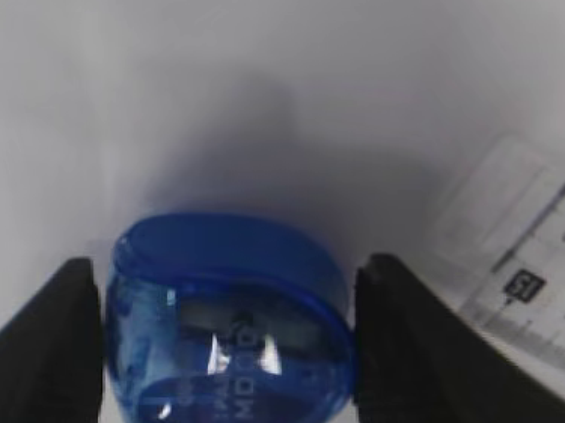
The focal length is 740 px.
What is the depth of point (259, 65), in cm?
11.3
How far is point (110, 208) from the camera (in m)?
0.12
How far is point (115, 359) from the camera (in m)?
0.11
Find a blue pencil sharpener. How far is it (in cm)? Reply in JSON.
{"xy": [231, 339], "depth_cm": 10.9}
